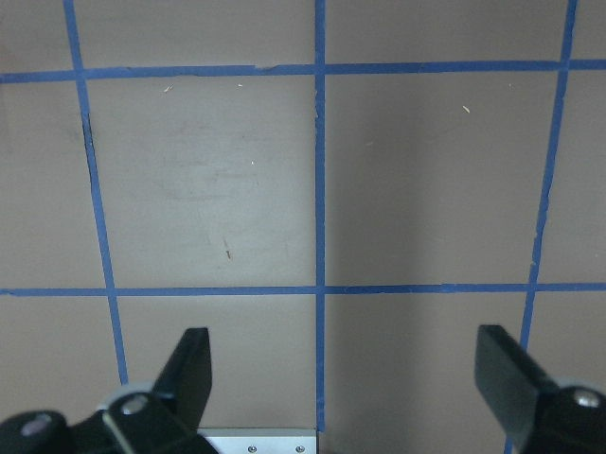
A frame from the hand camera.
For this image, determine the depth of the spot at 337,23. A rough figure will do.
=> Roughly 42 cm.
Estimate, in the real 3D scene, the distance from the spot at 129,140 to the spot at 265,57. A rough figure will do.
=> Straight line: 16 cm.
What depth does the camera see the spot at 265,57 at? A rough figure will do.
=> About 43 cm.
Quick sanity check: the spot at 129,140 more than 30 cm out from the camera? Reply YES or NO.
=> YES.
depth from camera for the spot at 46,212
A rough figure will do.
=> It's roughly 48 cm from the lens.
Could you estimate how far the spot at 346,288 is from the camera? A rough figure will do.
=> It's 50 cm away.
